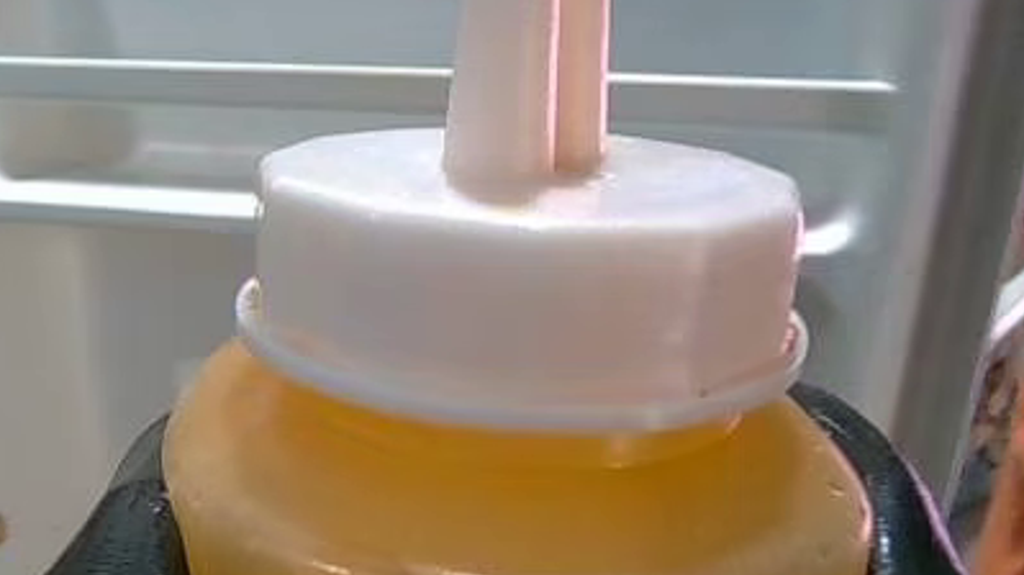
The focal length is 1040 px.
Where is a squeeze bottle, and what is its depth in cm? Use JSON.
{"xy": [529, 545], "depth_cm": 5.9}
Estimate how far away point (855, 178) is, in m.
0.284
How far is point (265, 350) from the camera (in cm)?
6.5
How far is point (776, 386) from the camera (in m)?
0.065
